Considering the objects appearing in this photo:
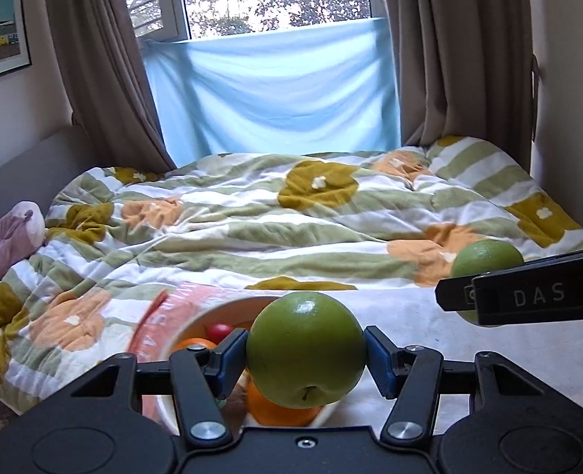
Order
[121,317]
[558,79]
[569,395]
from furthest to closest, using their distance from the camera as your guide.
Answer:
[558,79]
[121,317]
[569,395]

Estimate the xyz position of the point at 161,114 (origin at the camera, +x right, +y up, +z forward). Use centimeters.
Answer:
(-64.7, 61.4, 149.2)

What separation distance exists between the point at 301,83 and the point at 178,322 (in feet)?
4.254

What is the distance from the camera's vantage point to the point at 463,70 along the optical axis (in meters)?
1.007

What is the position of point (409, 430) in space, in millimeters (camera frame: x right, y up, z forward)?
(24, -40, 58)

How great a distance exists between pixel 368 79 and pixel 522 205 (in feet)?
2.908

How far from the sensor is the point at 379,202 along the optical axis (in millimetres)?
870

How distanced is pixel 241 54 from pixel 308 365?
1.543m

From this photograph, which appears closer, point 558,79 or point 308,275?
point 308,275

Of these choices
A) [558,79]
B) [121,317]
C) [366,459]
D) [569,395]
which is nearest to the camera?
[366,459]

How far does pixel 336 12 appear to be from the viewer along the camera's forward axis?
1232 millimetres

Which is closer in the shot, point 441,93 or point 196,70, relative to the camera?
point 441,93

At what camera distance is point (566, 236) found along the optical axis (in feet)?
2.060

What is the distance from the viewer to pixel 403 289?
42.0cm

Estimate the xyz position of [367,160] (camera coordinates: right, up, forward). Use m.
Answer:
(0.288, 0.295, 1.231)

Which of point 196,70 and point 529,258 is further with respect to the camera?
point 196,70

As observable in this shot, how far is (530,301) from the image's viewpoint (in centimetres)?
8.9

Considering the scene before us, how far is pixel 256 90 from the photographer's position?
4.740 feet

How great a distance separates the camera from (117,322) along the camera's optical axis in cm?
71.6

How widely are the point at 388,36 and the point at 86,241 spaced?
142.3 cm

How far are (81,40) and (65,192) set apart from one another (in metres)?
0.742

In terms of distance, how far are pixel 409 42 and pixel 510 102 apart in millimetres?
508

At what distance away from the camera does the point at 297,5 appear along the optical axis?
123.2cm
